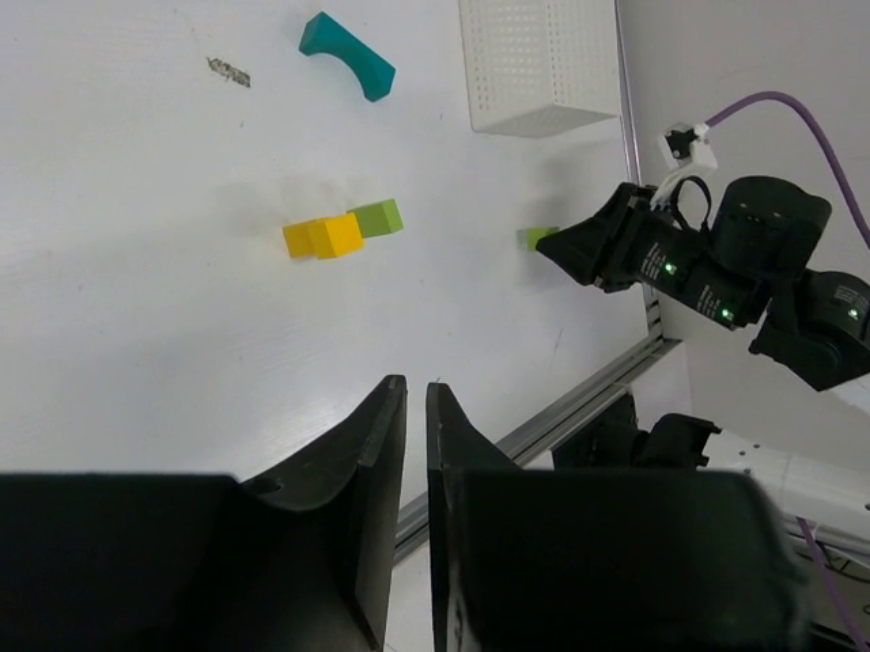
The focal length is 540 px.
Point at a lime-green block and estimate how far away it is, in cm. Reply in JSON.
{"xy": [378, 218], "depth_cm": 41.9}
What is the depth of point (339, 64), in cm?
43.7
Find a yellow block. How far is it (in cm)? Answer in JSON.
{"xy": [336, 237], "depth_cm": 35.6}
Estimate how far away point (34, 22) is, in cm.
30.2
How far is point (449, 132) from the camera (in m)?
0.52
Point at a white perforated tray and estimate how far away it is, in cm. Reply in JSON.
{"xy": [541, 60], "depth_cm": 46.8}
